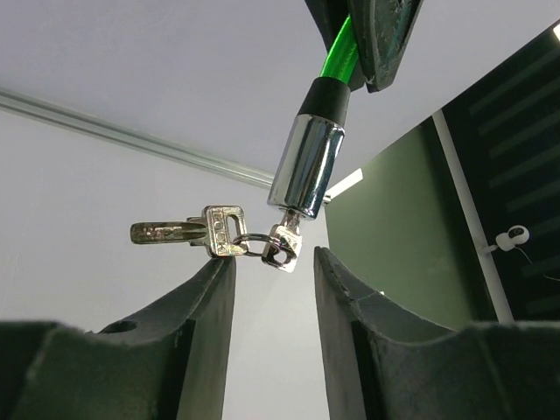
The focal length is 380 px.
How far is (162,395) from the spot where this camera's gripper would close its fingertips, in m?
0.094

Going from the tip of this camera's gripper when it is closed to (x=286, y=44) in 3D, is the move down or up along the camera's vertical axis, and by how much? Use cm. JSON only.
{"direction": "up", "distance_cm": 30.6}

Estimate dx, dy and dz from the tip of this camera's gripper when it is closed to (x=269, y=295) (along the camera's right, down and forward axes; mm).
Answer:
(-21, 175, 706)

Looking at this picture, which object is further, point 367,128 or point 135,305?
point 367,128

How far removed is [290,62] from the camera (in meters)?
0.692

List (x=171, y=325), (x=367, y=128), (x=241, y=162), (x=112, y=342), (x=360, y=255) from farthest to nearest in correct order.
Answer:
(x=360, y=255), (x=241, y=162), (x=367, y=128), (x=171, y=325), (x=112, y=342)

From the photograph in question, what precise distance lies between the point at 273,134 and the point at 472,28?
1.405 feet

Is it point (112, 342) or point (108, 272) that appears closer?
point (112, 342)

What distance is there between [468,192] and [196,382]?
216.5 centimetres

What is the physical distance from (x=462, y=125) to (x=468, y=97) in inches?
6.16

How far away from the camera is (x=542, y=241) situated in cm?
171.2

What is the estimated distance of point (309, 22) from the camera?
626 millimetres

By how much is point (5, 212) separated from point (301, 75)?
57.3 centimetres

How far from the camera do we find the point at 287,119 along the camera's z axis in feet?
2.688

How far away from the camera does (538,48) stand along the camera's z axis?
1843 mm

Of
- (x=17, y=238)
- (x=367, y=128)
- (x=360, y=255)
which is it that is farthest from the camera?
(x=360, y=255)

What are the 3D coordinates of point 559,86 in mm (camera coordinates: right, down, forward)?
(1303, -577, 1753)

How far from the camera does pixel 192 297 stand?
0.093 metres

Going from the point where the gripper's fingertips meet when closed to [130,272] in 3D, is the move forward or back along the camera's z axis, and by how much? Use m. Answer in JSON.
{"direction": "forward", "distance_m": 0.556}

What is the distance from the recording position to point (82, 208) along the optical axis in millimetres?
705

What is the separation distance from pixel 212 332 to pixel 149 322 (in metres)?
0.018

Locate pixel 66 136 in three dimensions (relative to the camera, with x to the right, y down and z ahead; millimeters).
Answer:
(-426, -145, 748)

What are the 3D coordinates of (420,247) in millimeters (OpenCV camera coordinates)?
(699, 185, 1882)

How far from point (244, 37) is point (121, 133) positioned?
0.345m

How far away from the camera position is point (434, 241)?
1960 mm

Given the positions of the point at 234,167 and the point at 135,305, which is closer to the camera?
the point at 135,305

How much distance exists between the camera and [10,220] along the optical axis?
0.629m
